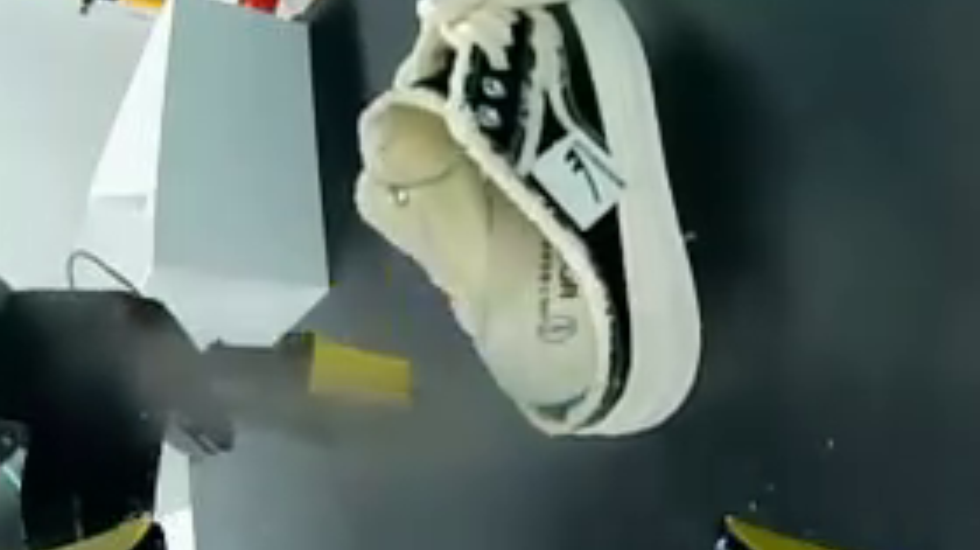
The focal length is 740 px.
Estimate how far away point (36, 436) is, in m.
0.250
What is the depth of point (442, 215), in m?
0.322
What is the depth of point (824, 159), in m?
0.247
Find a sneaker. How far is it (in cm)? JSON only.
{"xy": [516, 162], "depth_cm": 27.8}
